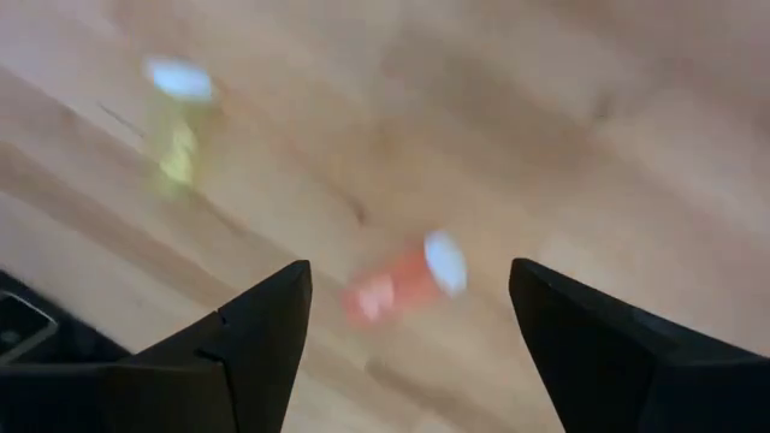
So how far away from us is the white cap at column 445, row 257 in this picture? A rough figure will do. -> 0.20 metres
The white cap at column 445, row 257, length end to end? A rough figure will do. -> 0.04 metres
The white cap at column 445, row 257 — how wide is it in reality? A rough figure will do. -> 0.02 metres
